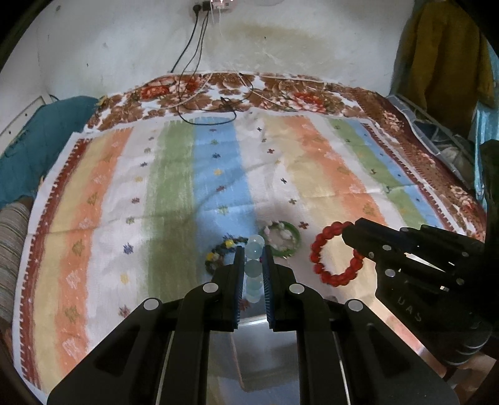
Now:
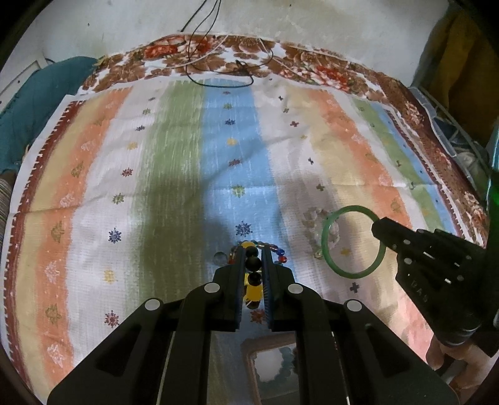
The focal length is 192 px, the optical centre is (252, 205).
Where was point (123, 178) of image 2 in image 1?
[132, 205]
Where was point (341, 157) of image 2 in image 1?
[313, 174]
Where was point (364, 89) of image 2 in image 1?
[341, 107]
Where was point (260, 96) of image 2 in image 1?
[242, 130]
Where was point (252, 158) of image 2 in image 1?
[234, 184]
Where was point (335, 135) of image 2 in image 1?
[309, 156]
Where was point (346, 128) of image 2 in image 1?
[320, 148]
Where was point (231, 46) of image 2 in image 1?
[216, 83]
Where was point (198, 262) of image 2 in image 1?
[193, 264]
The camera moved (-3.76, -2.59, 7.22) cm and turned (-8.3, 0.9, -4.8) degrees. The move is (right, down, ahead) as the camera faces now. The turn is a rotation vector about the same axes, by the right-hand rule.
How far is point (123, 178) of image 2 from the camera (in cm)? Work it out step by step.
Same point in image 1: (132, 205)
Lens distortion: too large to triangulate
Depth ≈ 26.0 cm
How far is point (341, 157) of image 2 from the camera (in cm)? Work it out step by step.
Same point in image 1: (313, 174)
Lens distortion: too large to triangulate
Depth ≈ 36.5 cm
